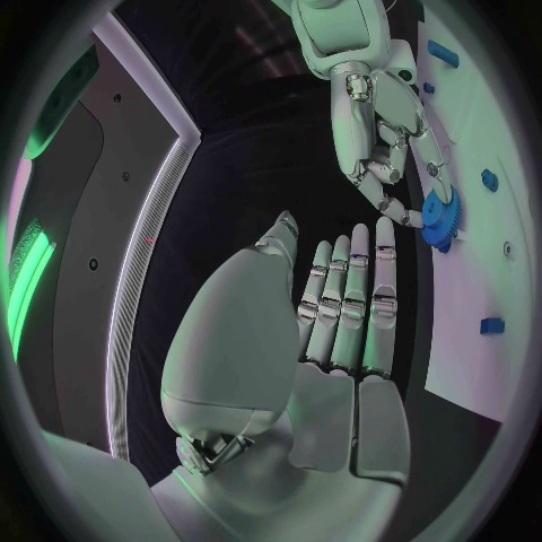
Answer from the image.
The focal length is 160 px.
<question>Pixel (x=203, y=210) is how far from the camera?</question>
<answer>I'd say 905 millimeters.</answer>
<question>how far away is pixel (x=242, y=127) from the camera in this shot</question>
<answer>Looks like 1079 millimeters.</answer>
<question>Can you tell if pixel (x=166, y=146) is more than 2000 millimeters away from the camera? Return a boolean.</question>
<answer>false</answer>
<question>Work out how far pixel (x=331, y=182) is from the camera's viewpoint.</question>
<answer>Roughly 647 millimeters.</answer>
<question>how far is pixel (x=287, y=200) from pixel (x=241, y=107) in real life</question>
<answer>approx 1081 millimeters</answer>
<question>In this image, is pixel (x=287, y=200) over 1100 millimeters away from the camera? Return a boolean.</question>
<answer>false</answer>
